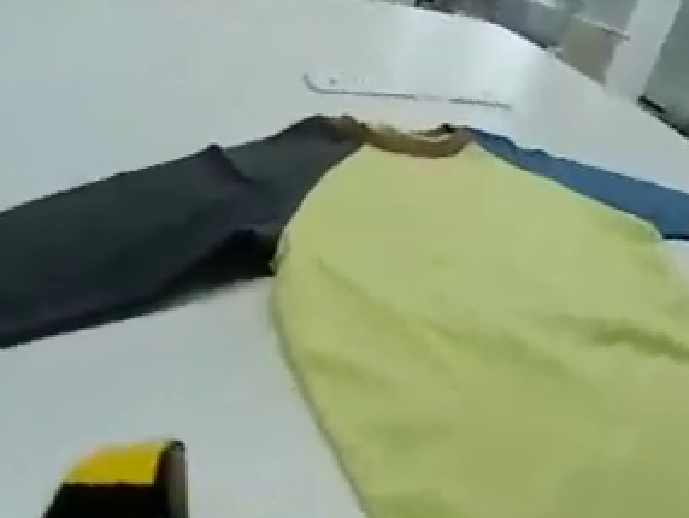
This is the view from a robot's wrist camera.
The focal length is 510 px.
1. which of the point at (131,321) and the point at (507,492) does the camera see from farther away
point at (131,321)
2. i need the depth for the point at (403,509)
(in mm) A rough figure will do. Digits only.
187
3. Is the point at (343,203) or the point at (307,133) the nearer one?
point at (343,203)
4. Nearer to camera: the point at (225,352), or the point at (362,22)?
point at (225,352)
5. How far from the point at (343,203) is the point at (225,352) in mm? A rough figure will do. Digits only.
154
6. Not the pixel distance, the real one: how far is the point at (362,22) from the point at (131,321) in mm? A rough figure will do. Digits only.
749
